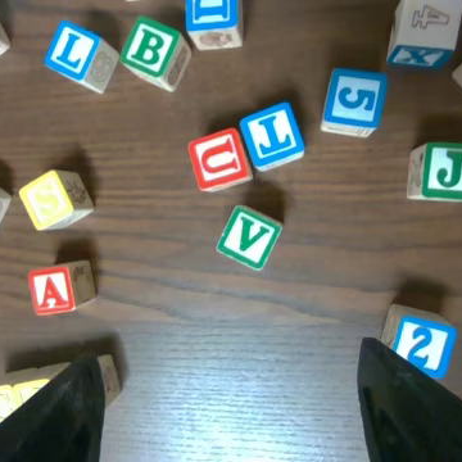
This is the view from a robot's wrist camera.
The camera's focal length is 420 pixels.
Verify: width of the red-faced cube at pixel 217,149 > 3 inches? (yes/no)
No.

